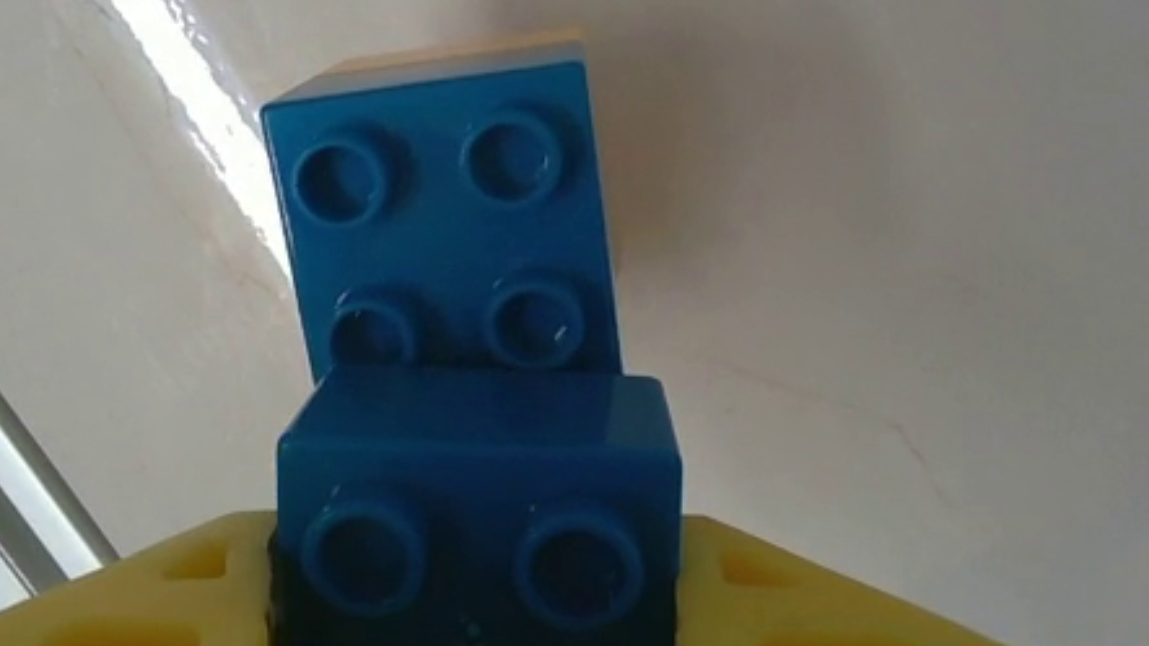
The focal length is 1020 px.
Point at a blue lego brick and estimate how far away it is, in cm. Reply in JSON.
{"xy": [478, 535], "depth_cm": 7.7}
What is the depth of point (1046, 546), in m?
0.181
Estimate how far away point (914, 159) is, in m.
0.167
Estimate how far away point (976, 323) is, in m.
0.172
